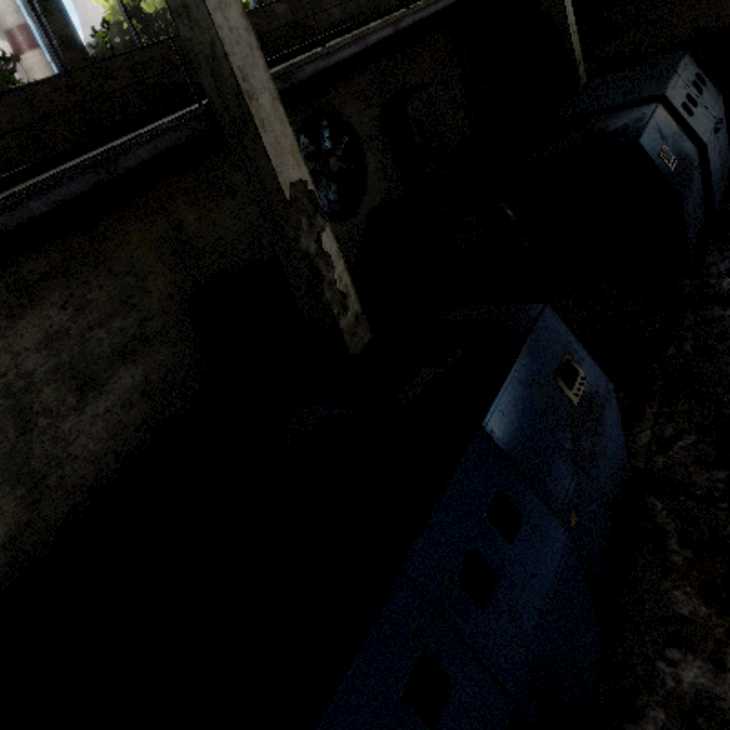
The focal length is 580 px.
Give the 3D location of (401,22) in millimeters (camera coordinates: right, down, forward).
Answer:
(535, -5039, 8213)

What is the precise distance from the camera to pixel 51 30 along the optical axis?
6.27 metres

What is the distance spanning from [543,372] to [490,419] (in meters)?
0.75

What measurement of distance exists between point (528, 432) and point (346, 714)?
210cm

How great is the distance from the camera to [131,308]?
7.45 m

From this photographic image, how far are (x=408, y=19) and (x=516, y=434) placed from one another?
7.13m

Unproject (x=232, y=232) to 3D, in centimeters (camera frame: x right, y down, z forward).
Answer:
(-211, -210, 882)

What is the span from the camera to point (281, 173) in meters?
5.46

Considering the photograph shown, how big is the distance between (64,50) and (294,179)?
12.3ft

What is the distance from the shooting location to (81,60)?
21.7 ft

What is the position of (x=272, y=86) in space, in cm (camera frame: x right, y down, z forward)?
(-89, -270, 531)

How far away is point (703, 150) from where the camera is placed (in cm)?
813

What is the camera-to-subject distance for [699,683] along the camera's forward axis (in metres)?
4.07

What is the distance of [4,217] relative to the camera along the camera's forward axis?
12.9ft

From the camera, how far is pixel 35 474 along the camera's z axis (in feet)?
21.5

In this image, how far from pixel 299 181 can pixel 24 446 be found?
4.40 meters

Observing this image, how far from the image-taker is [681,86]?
845 cm

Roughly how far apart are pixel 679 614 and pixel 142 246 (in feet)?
22.2
